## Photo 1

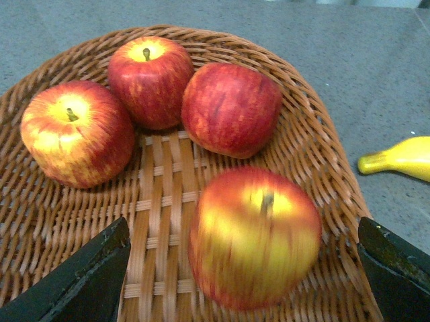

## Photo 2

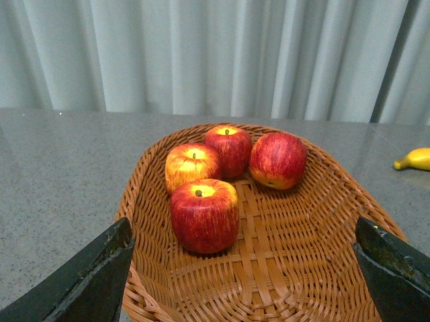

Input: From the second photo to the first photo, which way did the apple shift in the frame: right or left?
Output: left
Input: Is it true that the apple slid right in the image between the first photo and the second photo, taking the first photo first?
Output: yes
